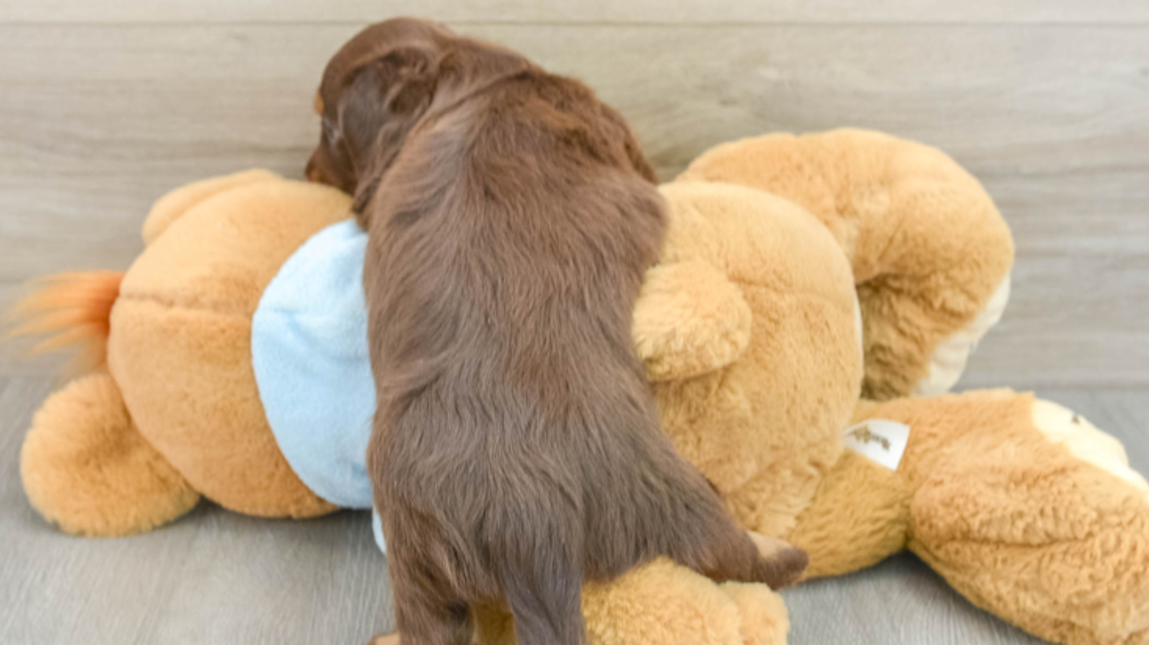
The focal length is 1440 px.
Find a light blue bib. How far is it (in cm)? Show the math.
Pixel: (318, 367)
Edge pixels: (312, 235), (381, 548)
Apparent size = √((381 - 312)² + (548 - 235)²) = 321 px
Physical size ≈ 13.9 cm
Distance = focal length × physical size / apparent size = 1440 × 13.9 / 321 = 62.4 cm
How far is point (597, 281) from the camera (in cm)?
54.5
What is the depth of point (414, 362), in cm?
54.2
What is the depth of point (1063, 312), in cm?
78.4
